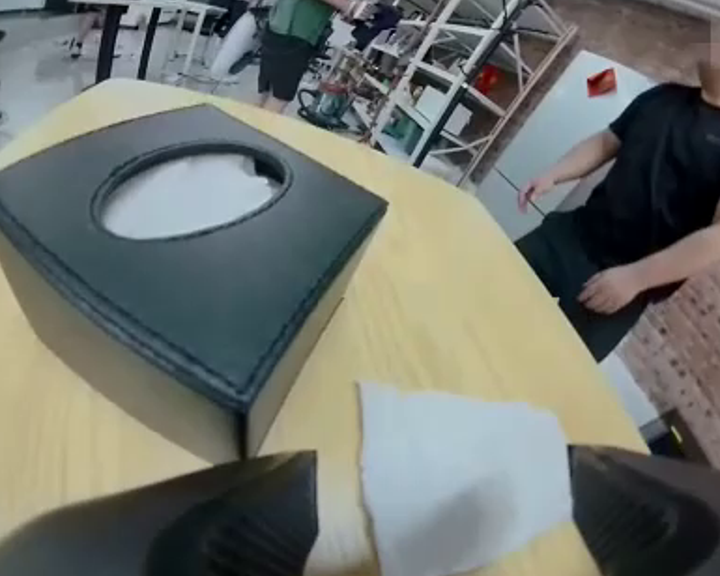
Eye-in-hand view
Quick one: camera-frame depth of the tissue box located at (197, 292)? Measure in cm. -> 6.6
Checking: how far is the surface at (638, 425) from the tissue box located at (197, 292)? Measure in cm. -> 198.2
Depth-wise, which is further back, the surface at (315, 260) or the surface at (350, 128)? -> surface at (350, 128)
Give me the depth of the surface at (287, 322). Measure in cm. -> 7.1
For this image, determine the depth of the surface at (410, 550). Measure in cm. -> 9.2
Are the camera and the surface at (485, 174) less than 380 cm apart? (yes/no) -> yes
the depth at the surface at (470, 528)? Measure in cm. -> 10.3
